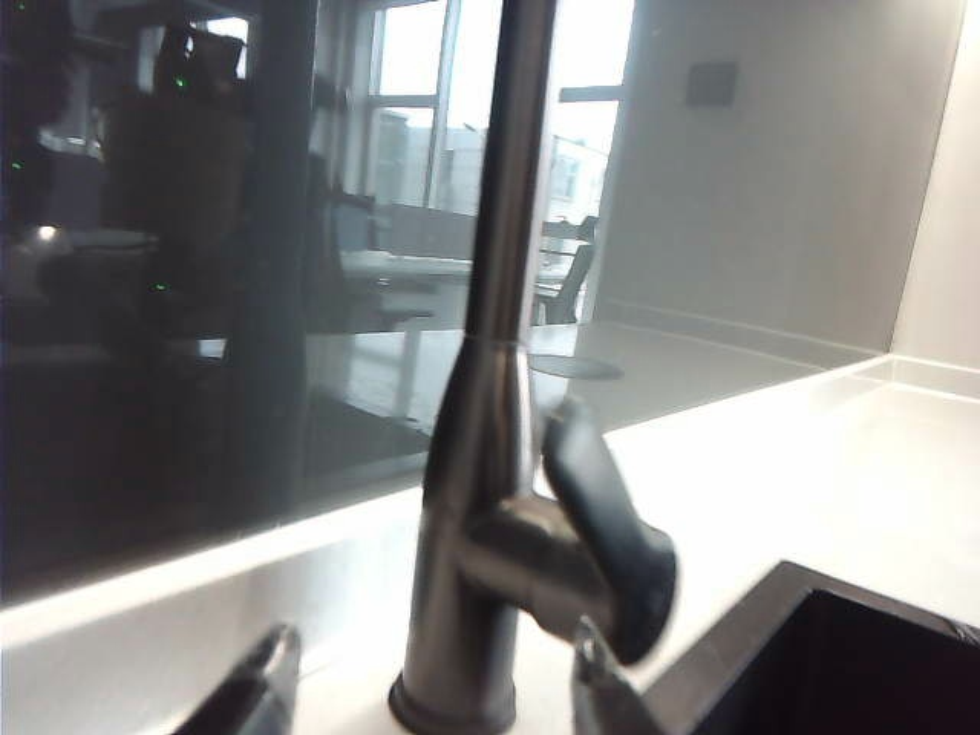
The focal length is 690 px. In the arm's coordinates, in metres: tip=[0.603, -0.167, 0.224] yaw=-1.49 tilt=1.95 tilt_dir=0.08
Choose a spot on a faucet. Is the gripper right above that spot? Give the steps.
Faucet: at (483, 507)
Going straight down, the gripper lands: below the picture
Gap right in the picture ≈ 0.004 m
Gap up in the picture ≈ 0.139 m
Picture right, in the arm's axes = (cos(yaw), sin(yaw)) = (cos(-1.49), sin(-1.49)) = (0.081, -0.997)
Picture up, in the arm's axes = (-sin(yaw), cos(yaw)) = (0.997, 0.081)
Move = gap right · picture right + gap up · picture up = 0.004 · (0.081, -0.997) + 0.139 · (0.997, 0.081) = (0.139, 0.007) m
Target = tip + move = (0.603, -0.167) + (0.139, 0.007) = (0.742, -0.160) m
Distance to move = √(0.139² + 0.007²) = 0.139 m
Lined up (within 0.02 m)? 0.139 ≥ 0.02, so no
